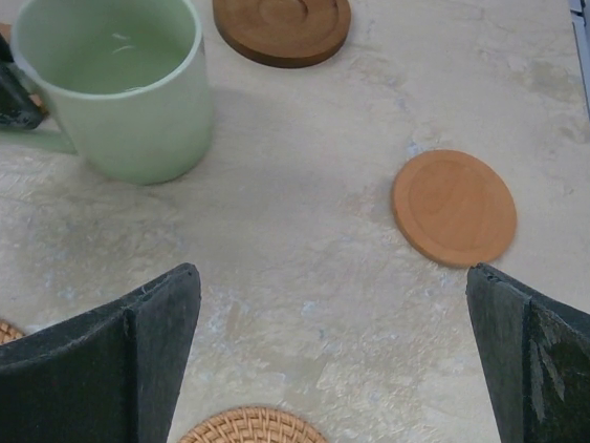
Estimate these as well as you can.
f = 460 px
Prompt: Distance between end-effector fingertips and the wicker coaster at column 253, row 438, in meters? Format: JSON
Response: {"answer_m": 0.134}

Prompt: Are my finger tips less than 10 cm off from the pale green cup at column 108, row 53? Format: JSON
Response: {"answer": false}

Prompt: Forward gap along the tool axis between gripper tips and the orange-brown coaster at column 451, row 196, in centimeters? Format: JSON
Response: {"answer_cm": 13.2}

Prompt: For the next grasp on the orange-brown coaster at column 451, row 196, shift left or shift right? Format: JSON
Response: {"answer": "right"}

